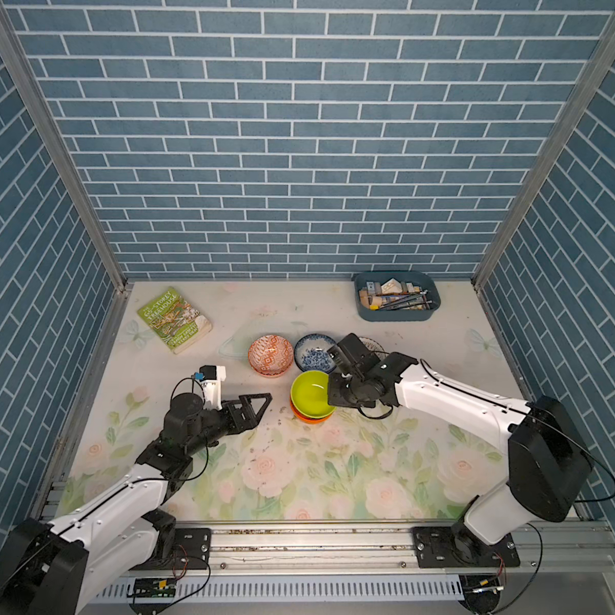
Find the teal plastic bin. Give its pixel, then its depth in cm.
(379, 296), 114.8 cm
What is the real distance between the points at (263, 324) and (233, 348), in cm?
12.0
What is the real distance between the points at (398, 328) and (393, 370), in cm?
53.0
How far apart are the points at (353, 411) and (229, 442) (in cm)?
31.3
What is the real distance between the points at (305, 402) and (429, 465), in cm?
31.5
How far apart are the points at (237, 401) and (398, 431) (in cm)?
40.0
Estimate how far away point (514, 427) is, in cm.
46.2
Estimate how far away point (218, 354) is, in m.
1.054
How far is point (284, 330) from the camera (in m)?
1.109
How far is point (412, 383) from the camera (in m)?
0.583
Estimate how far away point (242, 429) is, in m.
0.729
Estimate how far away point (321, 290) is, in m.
1.215
